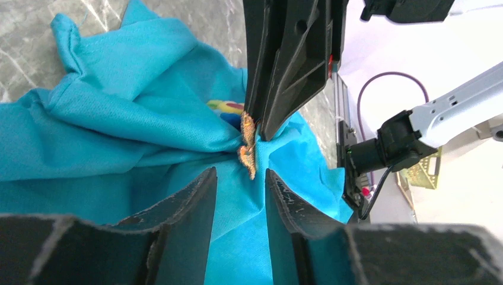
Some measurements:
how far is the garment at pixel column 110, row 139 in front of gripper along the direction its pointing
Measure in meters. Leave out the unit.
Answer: 0.022
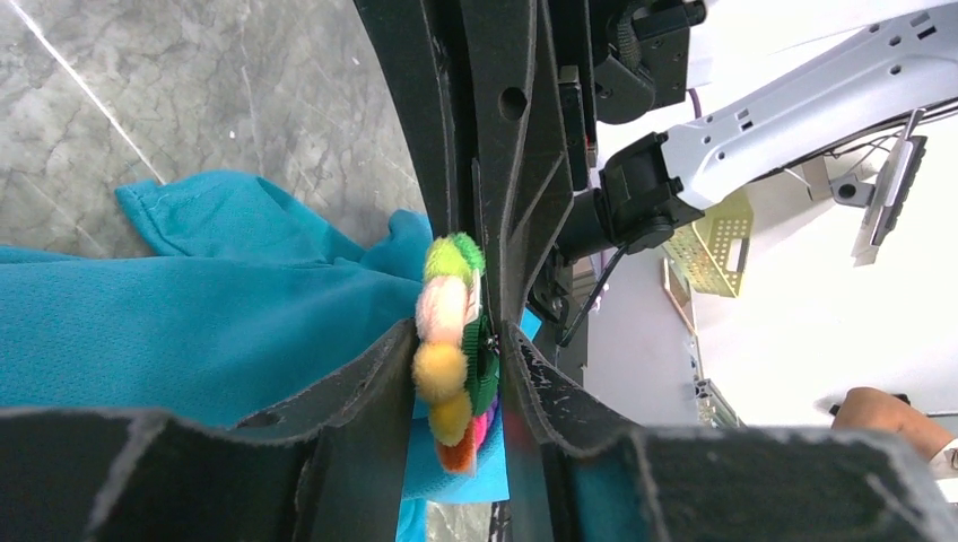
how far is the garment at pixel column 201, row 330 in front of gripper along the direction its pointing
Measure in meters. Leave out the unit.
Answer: 0.007
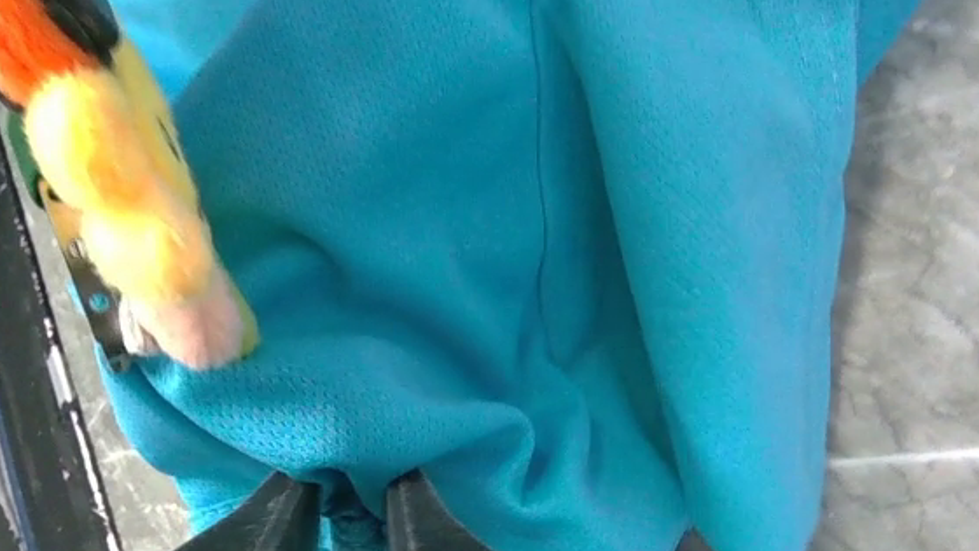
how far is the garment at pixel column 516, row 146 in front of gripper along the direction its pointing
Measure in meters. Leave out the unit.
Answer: 0.050
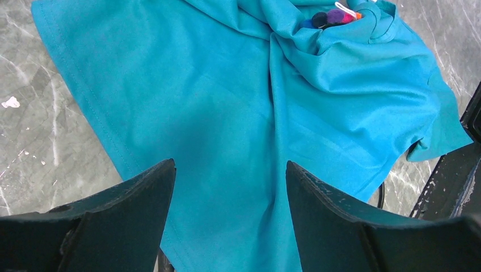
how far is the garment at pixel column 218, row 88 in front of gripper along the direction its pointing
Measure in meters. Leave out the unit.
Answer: 0.137
